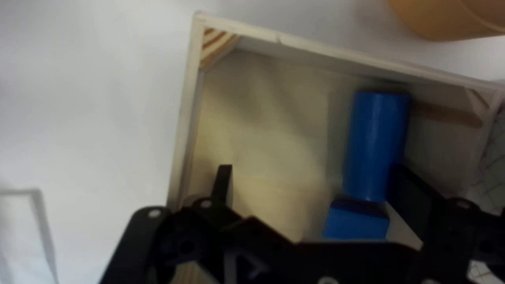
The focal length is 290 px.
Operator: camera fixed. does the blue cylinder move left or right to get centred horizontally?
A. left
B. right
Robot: A. left
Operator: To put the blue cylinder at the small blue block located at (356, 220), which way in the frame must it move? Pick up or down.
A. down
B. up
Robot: A. down
